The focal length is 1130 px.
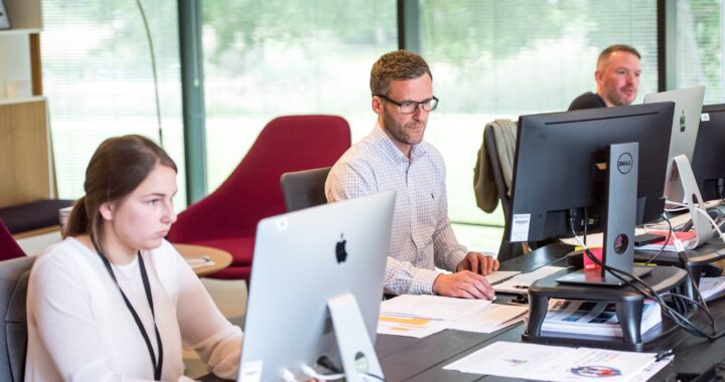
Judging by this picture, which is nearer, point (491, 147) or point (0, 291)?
point (0, 291)

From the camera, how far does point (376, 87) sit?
3.37 meters

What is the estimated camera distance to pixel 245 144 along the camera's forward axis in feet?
23.4

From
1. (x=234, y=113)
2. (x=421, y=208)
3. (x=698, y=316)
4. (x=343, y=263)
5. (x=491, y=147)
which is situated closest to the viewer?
(x=343, y=263)

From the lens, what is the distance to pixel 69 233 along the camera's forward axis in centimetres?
238

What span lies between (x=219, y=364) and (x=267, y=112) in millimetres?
4731

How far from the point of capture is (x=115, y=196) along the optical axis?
2303mm

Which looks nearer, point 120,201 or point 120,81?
point 120,201

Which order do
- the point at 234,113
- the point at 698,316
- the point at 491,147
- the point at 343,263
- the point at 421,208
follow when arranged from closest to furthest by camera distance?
the point at 343,263
the point at 698,316
the point at 421,208
the point at 491,147
the point at 234,113

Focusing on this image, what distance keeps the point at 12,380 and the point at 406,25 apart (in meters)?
4.34

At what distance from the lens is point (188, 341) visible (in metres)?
2.54

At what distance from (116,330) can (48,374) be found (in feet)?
0.51

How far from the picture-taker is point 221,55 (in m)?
7.09

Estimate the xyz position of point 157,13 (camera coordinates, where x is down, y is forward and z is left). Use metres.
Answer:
(-1.12, 7.14, 1.30)

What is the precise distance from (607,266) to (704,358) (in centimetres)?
31

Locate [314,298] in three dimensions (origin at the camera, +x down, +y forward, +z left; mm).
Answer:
(175, 1840, 78)

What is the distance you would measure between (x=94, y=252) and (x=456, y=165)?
4146mm

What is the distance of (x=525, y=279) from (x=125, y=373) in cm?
119

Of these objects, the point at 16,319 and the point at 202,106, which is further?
the point at 202,106

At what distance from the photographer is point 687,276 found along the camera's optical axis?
2721 millimetres

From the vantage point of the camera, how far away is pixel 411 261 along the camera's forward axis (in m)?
3.46

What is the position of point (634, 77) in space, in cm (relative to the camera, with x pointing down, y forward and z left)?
(-53, 528, -127)

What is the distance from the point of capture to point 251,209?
5.63 meters
